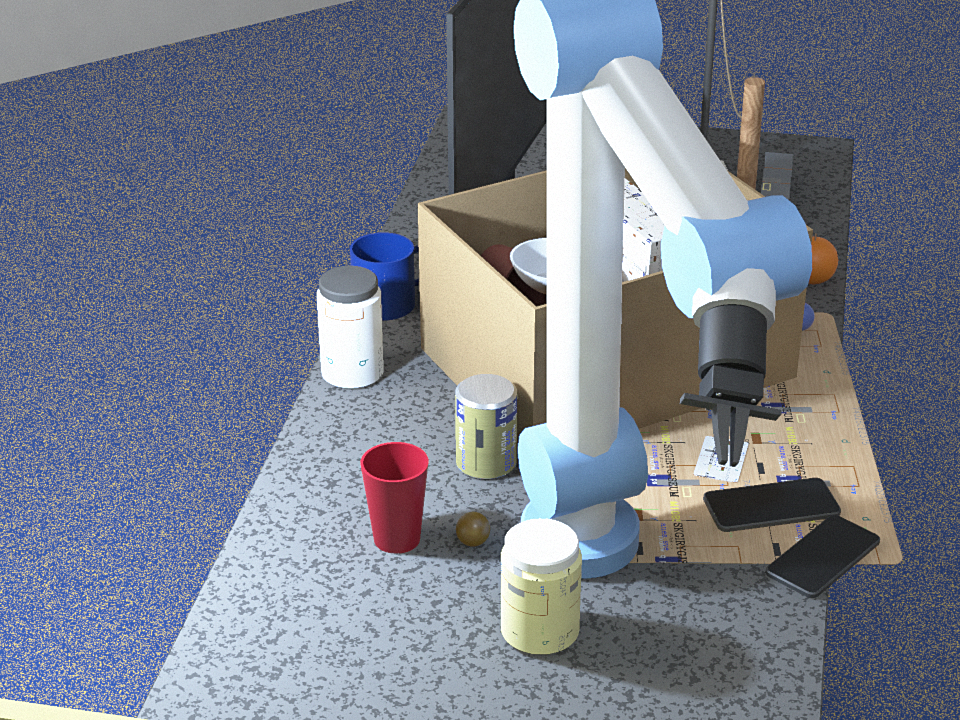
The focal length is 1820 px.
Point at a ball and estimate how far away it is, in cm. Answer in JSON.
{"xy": [473, 529], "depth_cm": 207.1}
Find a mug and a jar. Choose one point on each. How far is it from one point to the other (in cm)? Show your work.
Mug: pixel (389, 270), depth ≈ 247.1 cm
Jar: pixel (350, 327), depth ≈ 231.2 cm
Gap across the image ≈ 9.0 cm
Depth gap = 247.1 - 231.2 = 15.9 cm
Straight-line distance = √(gap across the image² + depth gap²) = √(9.0² + 15.9²) = 18.3 cm
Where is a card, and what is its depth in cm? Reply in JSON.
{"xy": [711, 466], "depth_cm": 222.3}
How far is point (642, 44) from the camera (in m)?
1.752
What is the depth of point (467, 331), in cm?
229.9
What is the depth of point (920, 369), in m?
3.550
